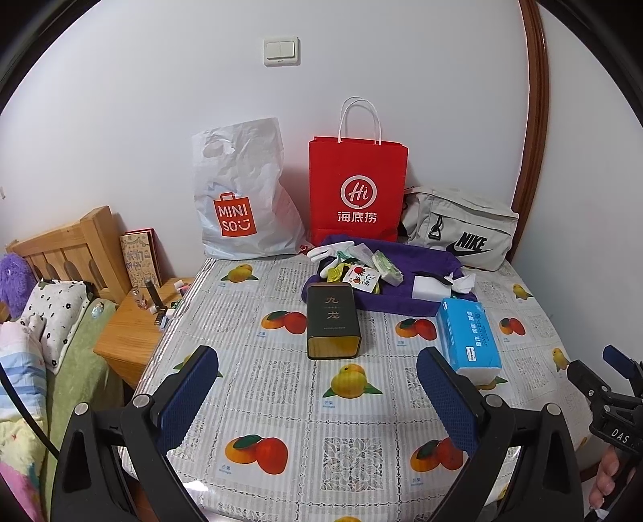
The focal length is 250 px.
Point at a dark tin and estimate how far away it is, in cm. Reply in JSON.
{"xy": [332, 325], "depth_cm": 36.2}
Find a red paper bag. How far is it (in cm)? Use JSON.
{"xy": [358, 189], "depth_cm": 54.5}
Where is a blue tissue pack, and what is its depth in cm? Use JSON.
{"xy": [468, 339], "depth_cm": 33.7}
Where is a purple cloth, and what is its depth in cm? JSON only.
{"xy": [406, 299], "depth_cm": 44.6}
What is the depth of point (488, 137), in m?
0.53
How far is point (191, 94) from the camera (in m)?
0.47
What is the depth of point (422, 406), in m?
0.31
